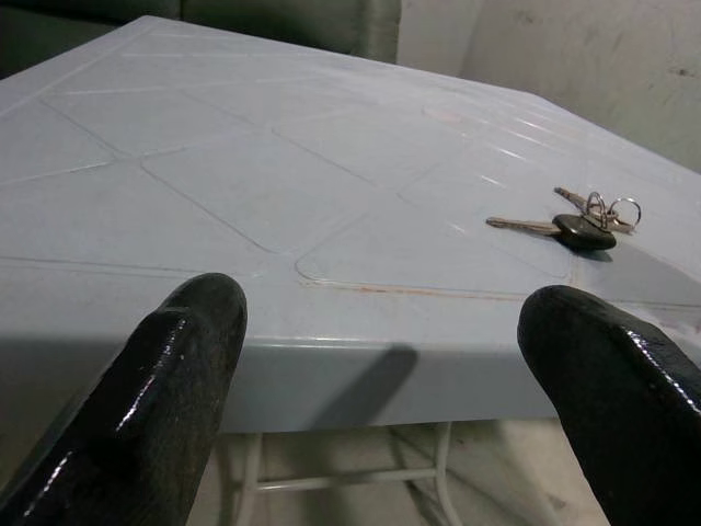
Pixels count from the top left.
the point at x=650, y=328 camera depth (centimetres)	7.5
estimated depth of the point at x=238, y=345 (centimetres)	9.6
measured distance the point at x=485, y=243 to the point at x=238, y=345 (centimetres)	15.7
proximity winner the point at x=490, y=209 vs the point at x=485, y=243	point at x=485, y=243
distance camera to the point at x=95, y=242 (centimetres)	15.0
